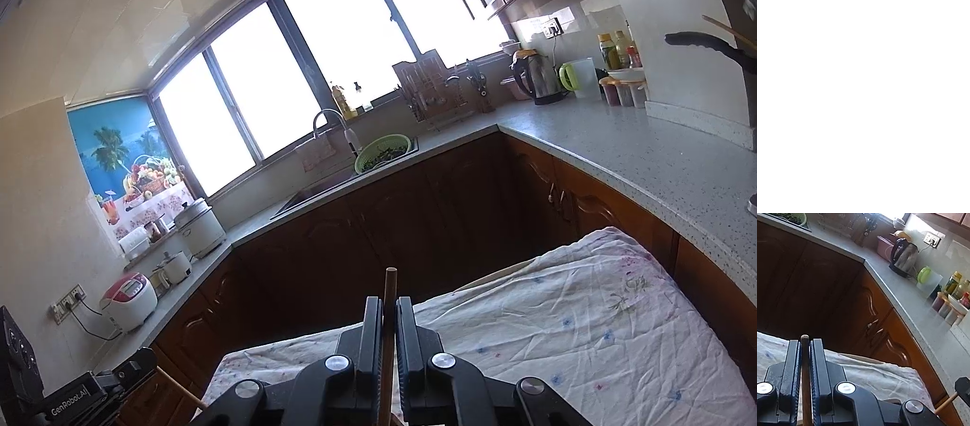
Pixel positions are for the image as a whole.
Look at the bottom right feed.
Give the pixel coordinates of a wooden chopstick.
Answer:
(805, 399)

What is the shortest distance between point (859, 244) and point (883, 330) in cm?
87.4

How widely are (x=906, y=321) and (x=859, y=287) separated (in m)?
0.482

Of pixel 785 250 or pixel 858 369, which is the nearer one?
pixel 858 369

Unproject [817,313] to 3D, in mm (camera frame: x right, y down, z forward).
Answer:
(-298, -39, 1409)

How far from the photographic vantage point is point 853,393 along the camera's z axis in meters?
0.081

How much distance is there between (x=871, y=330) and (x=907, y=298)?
0.226 meters

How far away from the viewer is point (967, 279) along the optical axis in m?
1.259

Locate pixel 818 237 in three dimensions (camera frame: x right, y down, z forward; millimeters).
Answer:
(-238, -459, 1163)

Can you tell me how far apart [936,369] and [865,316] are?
1.772 feet

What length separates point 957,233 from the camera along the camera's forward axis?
4.491ft

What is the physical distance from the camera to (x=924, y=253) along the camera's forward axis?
166.2 cm

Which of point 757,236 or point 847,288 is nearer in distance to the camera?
point 757,236

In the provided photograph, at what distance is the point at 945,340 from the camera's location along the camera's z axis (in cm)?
86.4

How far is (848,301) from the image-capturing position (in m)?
1.310

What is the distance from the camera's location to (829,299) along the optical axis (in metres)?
1.375

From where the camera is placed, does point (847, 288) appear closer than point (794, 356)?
No

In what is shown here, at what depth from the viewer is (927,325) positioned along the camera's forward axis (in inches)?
34.22
